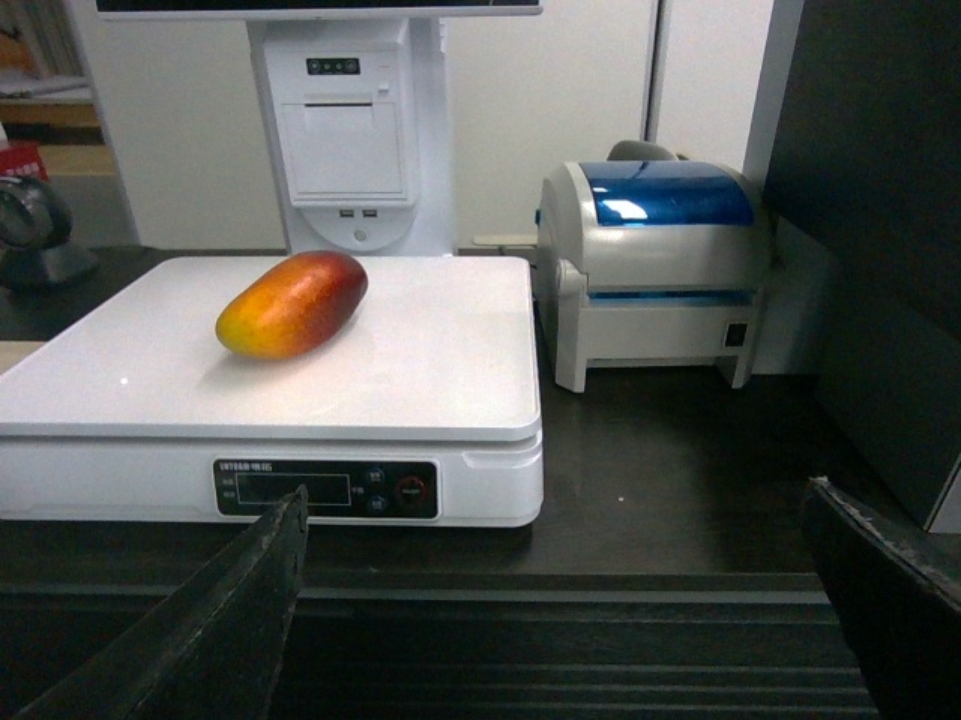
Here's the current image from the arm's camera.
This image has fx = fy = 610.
Right or left: which way to slide the gripper toward the scale at (272, 383)?
left
What forward distance along the tool axis separates the fingertips from the scale at (272, 383) in mm?
249
